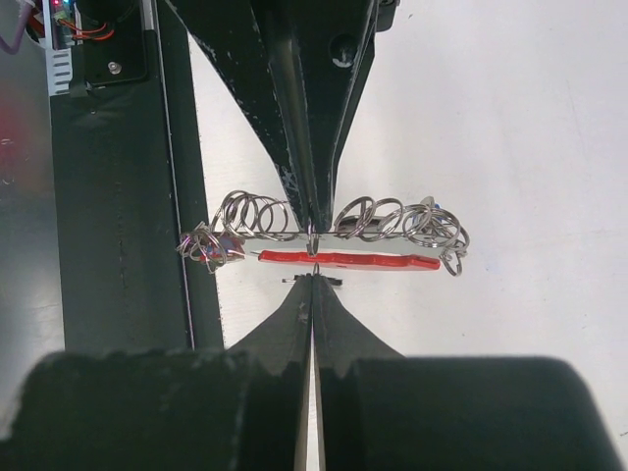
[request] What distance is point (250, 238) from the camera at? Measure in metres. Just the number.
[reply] 0.200
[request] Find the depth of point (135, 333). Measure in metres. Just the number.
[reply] 0.403
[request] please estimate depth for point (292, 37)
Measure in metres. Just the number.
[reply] 0.104
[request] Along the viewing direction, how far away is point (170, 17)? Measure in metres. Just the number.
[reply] 0.456
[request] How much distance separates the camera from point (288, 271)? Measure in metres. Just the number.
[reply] 0.420
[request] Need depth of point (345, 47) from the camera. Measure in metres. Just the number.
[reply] 0.104
